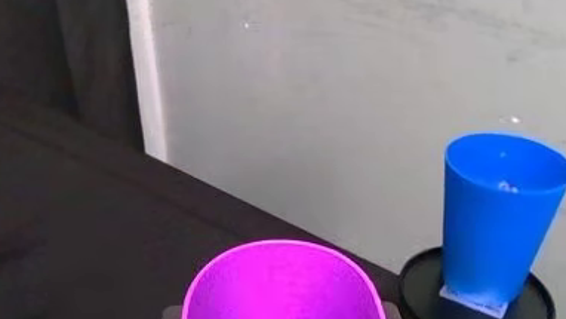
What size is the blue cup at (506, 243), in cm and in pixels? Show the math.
Actual span ~ 9.4 cm
Edge pixels: (505, 303), (509, 136)
Span in pixels = sqrt((509 - 505)**2 + (303 - 136)**2) = 167 px
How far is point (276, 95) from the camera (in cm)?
89.2
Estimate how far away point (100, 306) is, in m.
0.464
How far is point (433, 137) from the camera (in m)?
0.724
